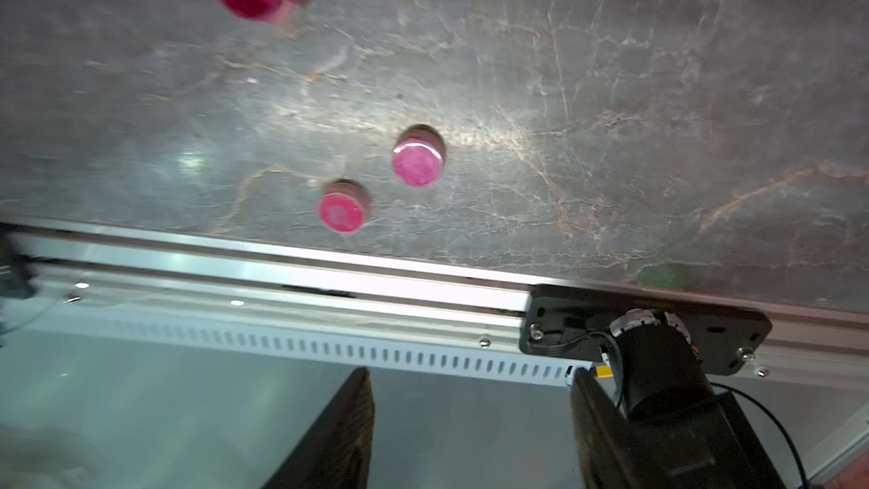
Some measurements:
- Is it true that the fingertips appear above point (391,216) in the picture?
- No.
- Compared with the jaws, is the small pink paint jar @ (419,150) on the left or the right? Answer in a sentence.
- With the gripper as reference, the small pink paint jar @ (419,150) sits to the left.
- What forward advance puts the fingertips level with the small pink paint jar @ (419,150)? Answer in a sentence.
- Measured along the approach axis, the fingertips are short of the small pink paint jar @ (419,150) by 14.2 centimeters.
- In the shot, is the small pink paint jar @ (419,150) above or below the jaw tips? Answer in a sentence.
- The small pink paint jar @ (419,150) appears above the jaw tips in the shot.
